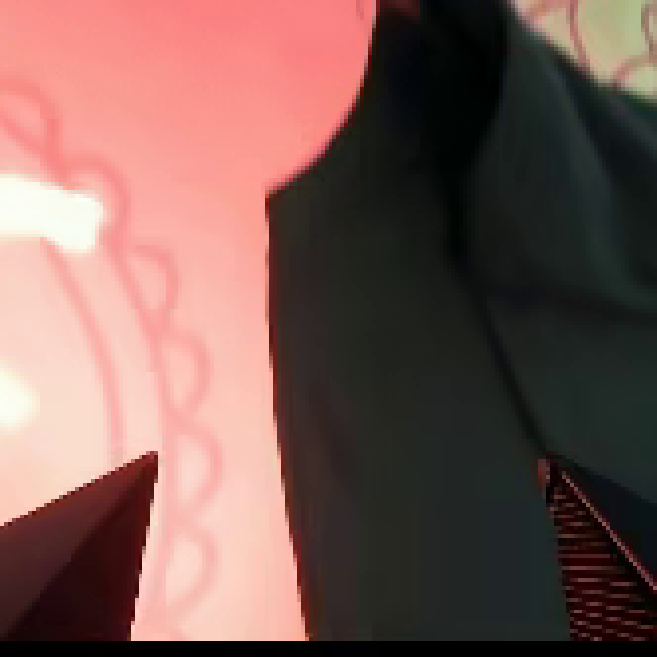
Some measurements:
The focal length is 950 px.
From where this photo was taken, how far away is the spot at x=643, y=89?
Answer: That's 493 mm.
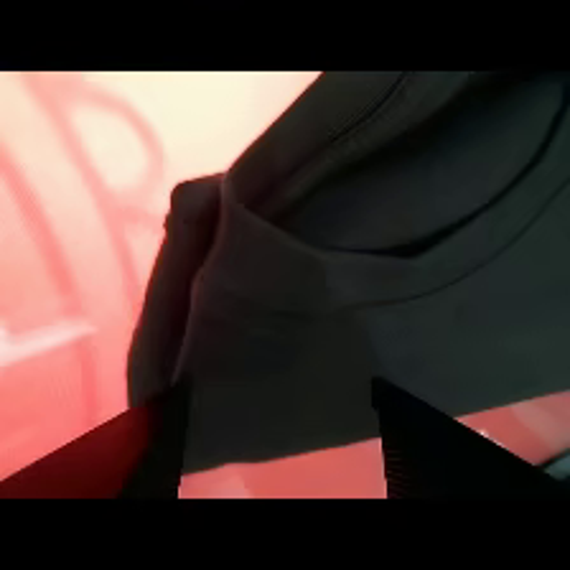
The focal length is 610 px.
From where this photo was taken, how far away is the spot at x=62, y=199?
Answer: That's 180 mm.
